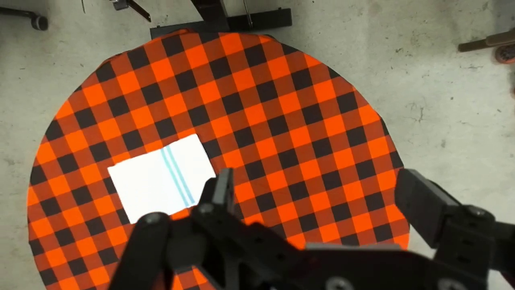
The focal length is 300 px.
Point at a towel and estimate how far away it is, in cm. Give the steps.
Position in the image: (149, 185)
Edges: (120, 198), (210, 163)
Apparent size = √((210 - 120)² + (198 - 163)²) = 97 px
True size ≈ 23.0 cm
Distance = focal length · true size / apparent size = 300 · 23.0 / 97 = 71.1 cm
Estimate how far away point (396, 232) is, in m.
0.700
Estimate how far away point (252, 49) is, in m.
0.643
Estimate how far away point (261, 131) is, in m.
0.671
